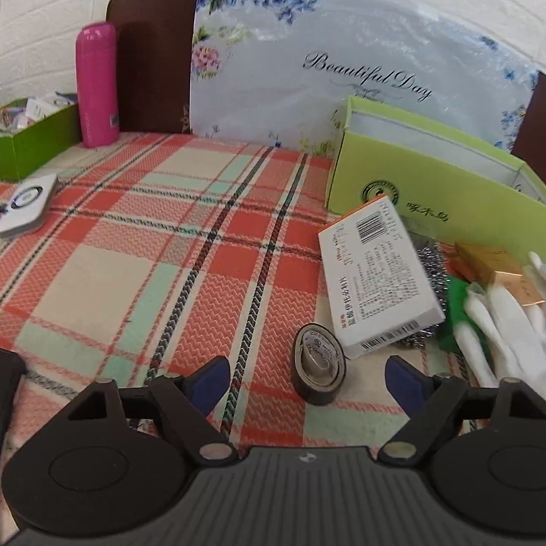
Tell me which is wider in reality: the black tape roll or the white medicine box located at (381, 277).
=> The white medicine box.
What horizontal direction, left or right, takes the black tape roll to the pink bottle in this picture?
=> Left.
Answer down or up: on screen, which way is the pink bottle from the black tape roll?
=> Up.
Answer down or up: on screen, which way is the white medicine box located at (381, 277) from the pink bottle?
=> Down.
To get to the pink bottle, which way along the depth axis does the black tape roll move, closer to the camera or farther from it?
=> Farther.
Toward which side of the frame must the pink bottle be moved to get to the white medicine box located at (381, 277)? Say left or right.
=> Right.
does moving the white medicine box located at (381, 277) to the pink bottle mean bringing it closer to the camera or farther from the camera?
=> Farther.
